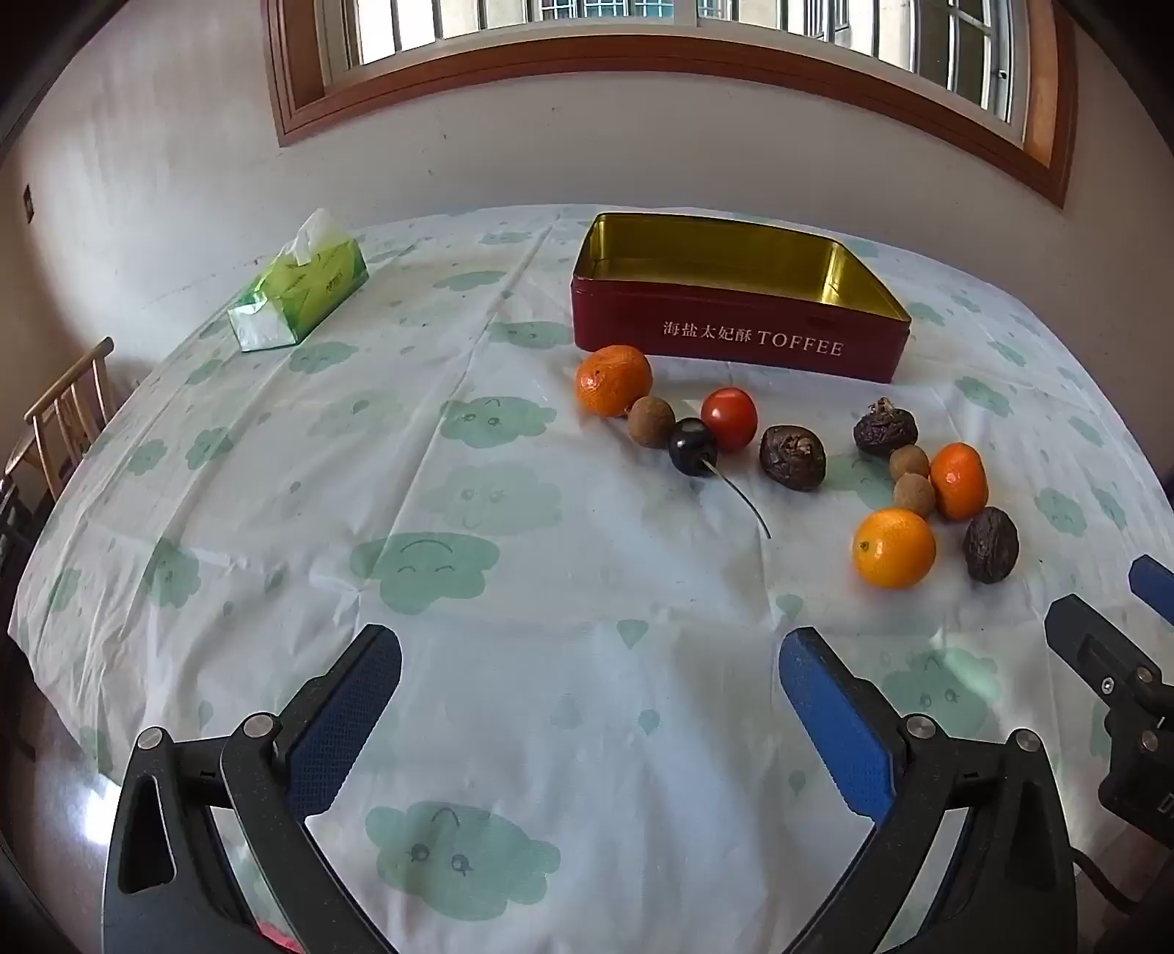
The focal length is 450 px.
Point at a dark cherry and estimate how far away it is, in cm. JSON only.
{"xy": [692, 447], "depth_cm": 20.0}
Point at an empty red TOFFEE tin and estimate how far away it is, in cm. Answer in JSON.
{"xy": [742, 338], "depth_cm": 26.2}
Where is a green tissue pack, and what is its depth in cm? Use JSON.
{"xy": [298, 294], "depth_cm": 31.4}
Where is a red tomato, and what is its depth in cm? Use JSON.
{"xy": [728, 417], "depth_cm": 20.9}
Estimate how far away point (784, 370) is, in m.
0.271
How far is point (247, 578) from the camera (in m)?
0.181
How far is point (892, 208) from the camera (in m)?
0.519
